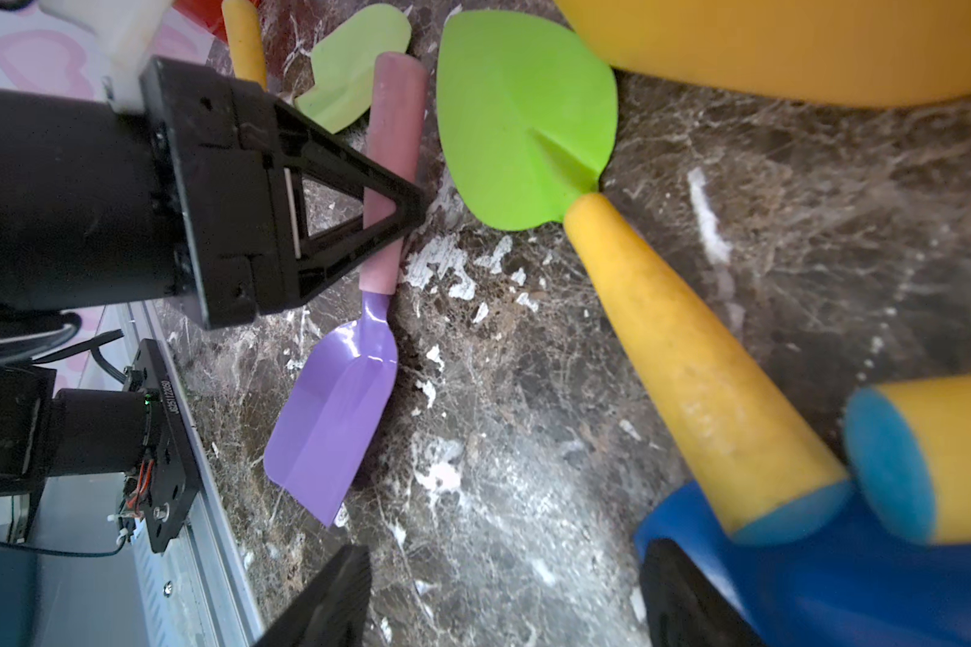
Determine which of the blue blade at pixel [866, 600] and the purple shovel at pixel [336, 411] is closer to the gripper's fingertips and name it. the blue blade
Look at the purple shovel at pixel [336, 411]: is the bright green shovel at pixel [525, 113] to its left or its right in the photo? right
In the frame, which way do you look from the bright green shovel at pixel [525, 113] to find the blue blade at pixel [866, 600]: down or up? down
